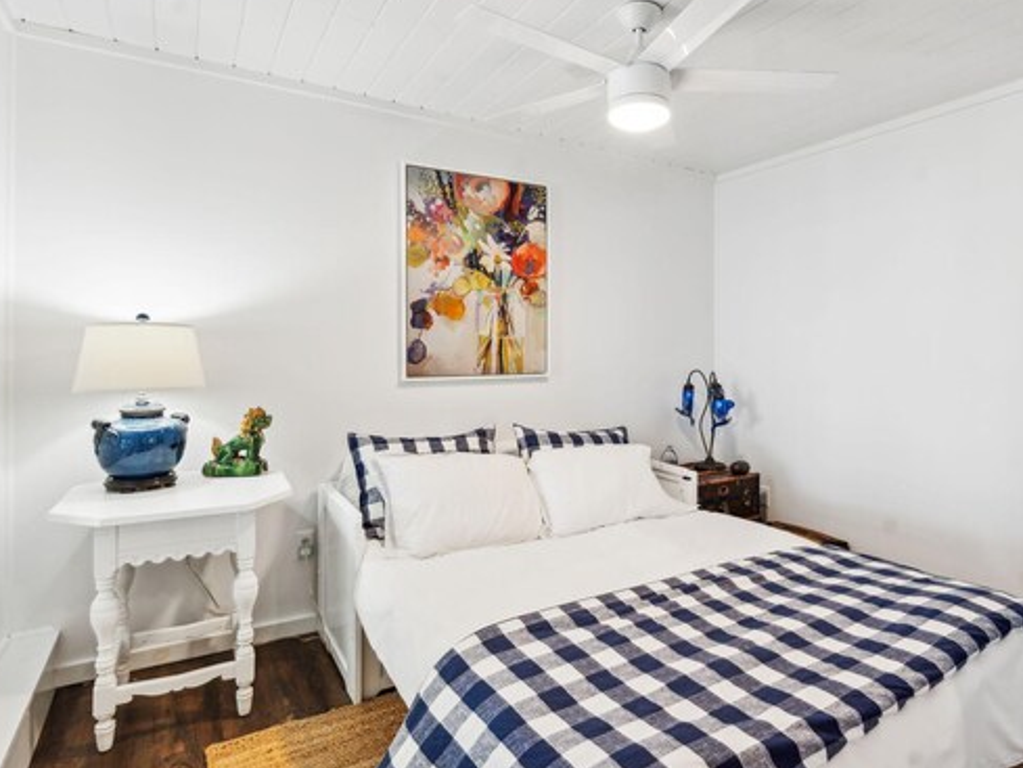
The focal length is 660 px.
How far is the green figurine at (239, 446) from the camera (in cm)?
256.4
